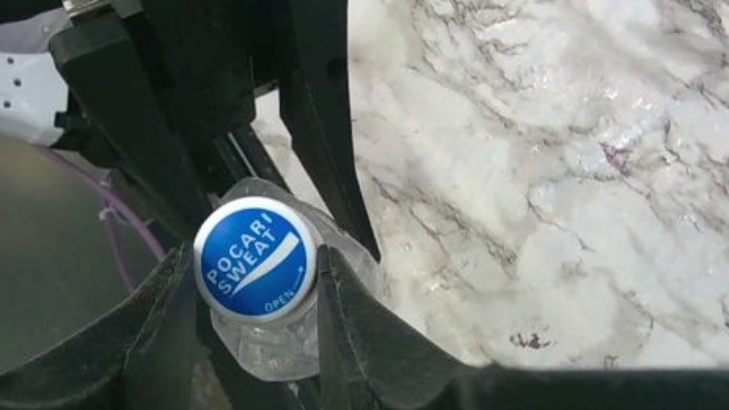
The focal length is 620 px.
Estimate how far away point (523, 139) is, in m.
0.436
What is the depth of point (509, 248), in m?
0.429
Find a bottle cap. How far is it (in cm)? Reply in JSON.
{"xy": [256, 247], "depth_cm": 13.5}
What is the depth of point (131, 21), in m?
0.185
